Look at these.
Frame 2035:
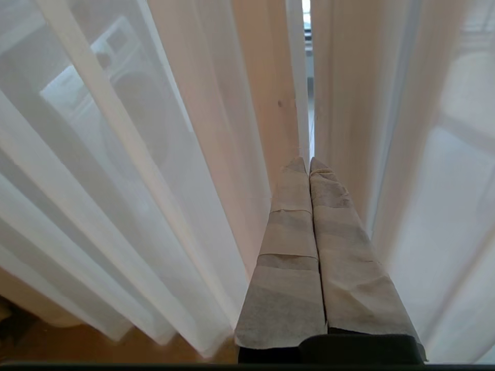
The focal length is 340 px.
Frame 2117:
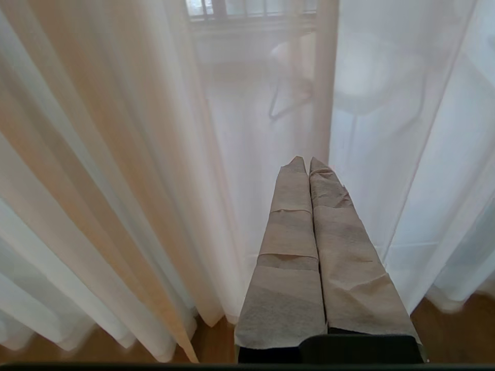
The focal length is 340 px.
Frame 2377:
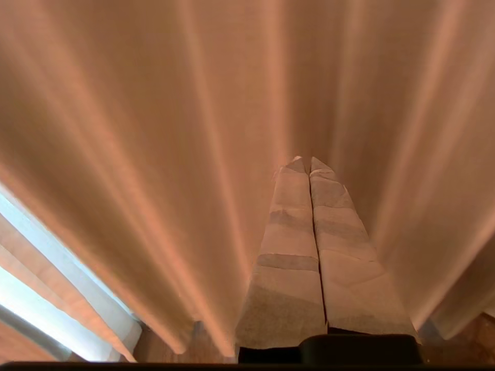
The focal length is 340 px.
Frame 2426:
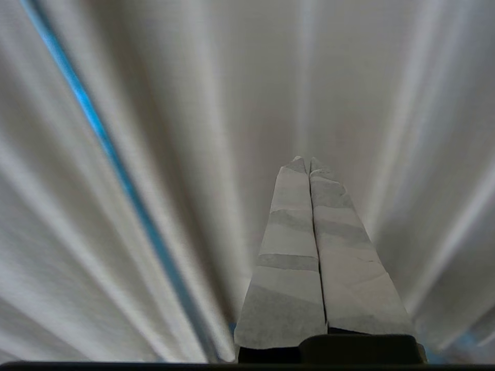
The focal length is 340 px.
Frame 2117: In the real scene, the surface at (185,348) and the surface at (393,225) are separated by 0.70 m, point to point.
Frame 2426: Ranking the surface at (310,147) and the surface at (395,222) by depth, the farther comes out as the surface at (395,222).
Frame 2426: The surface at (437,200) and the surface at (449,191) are 0.03 m apart.
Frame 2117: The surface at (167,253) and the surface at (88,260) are 0.18 m apart.
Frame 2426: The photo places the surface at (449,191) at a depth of 0.68 m.
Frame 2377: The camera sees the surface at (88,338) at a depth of 0.96 m.
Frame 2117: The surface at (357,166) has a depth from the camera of 0.65 m.
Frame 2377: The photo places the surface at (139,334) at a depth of 1.11 m.
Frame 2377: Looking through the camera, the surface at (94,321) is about 0.91 m away.
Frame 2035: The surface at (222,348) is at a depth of 1.22 m.
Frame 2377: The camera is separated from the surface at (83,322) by 0.90 m.
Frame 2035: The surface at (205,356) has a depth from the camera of 1.22 m.
